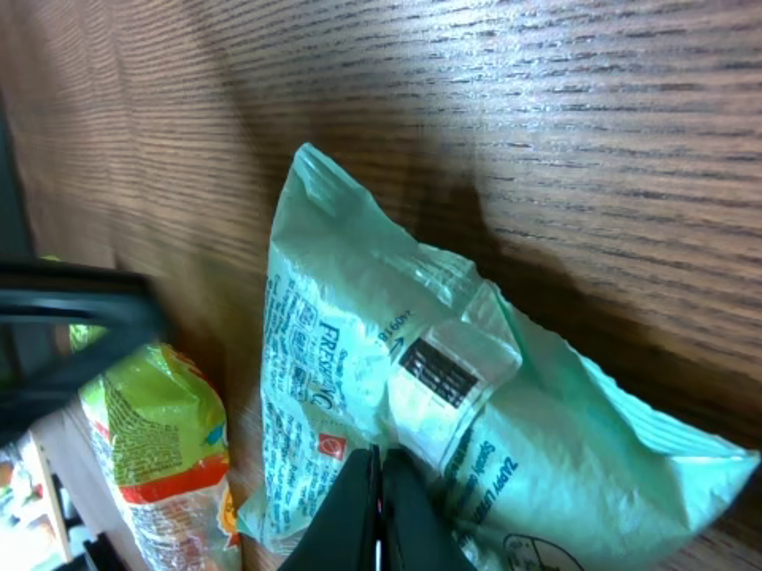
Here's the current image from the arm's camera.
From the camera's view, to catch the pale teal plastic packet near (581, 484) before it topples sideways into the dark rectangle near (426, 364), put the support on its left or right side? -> Left
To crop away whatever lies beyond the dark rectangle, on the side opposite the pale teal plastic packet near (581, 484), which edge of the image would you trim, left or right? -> Left
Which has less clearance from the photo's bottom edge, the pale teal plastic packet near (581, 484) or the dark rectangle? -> The pale teal plastic packet
